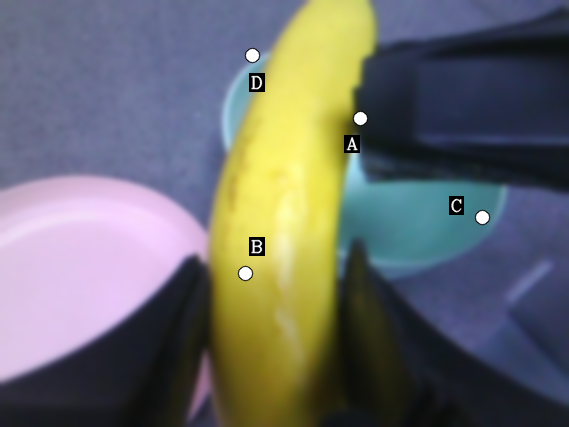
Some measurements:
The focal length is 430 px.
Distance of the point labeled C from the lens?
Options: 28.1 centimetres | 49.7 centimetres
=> 28.1 centimetres
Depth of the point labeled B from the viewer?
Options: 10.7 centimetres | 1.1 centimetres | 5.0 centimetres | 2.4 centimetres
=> 10.7 centimetres
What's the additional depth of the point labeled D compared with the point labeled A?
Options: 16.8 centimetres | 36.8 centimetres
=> 36.8 centimetres
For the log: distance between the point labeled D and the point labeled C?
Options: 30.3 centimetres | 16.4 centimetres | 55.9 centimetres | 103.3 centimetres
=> 30.3 centimetres
